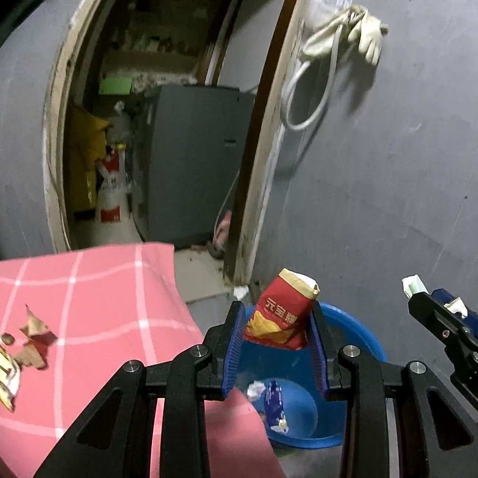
> Imagine someone sliding the pink checked cloth at pixel x=86, y=296 over to the red snack packet. Right or left, in the image? Answer in JSON.
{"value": "right"}
> In this wrist-camera image, is the red snack packet farther from the camera than the pink checked cloth at pixel x=86, y=296 or closer to it? Answer in JSON.
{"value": "closer"}
> Does the red snack packet measure over 0.01m across? Answer in JSON.
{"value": true}
